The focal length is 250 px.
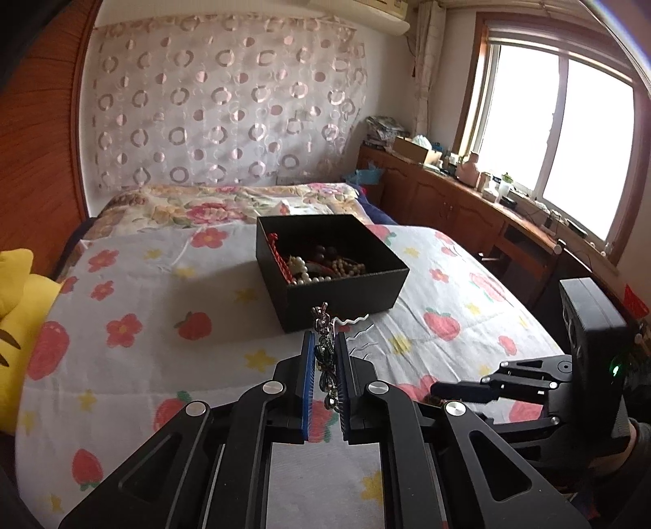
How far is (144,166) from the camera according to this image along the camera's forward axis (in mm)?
1434

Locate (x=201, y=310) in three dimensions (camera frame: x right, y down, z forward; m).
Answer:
(-0.122, 0.033, 0.224)

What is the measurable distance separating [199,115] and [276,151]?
28.53 inches

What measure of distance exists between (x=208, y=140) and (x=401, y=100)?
5.860 ft

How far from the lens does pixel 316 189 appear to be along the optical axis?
1.34 meters

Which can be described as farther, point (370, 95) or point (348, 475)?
point (370, 95)

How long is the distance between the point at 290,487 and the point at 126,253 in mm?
341

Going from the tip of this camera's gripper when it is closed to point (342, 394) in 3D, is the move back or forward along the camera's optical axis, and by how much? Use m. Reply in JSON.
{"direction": "back", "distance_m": 0.052}

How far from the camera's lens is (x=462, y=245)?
133.9 cm

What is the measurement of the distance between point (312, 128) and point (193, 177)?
1.05 metres

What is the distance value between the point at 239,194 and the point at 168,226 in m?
0.46

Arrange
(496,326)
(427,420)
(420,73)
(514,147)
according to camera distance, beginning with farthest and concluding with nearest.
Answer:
(420,73) → (514,147) → (496,326) → (427,420)

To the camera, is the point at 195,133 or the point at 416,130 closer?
the point at 195,133

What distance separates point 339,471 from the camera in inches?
5.15

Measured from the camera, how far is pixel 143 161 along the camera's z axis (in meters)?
1.41

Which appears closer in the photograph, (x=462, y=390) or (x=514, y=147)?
(x=462, y=390)

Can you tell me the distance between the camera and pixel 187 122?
139.9 cm

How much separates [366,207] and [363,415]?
1282mm

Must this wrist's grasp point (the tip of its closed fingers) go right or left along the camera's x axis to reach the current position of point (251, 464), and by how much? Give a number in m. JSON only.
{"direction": "left", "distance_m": 0.018}

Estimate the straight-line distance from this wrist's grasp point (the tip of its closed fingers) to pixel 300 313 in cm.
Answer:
8.5

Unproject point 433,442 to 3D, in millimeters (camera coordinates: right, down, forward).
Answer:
(35, 54, 62)

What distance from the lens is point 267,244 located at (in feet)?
0.77

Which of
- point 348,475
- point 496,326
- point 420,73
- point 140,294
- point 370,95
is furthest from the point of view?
point 370,95

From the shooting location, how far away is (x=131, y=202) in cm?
87.5

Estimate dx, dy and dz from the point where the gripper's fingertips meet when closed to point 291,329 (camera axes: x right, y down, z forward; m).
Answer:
(-0.030, 0.013, 0.092)

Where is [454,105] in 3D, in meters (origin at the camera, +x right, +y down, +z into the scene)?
(1.058, -1.401, 1.488)

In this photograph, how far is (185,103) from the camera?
51.10 inches
